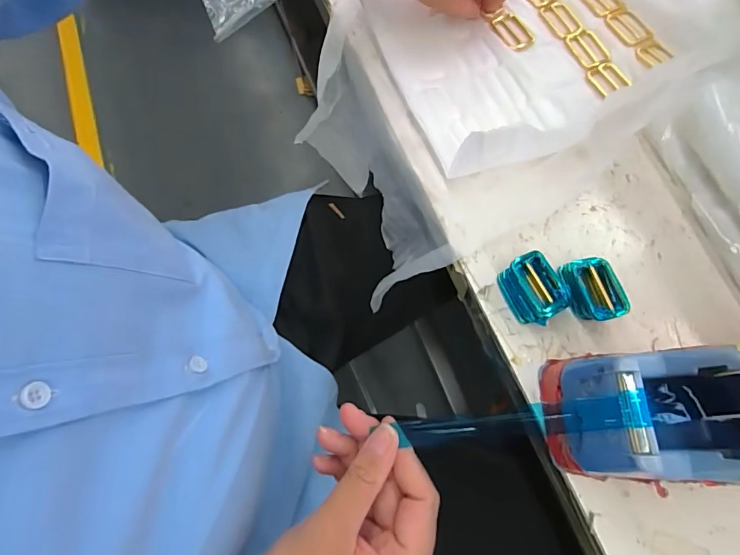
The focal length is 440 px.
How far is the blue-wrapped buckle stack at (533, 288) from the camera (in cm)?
33.2
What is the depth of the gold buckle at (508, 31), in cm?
44.1
